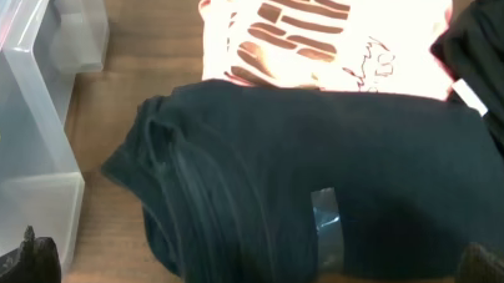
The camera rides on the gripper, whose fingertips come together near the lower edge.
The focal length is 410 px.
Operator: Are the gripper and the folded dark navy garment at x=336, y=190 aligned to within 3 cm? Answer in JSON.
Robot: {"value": false}
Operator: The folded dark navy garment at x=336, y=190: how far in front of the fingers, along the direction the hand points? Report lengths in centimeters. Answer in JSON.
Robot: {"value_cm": 9.9}
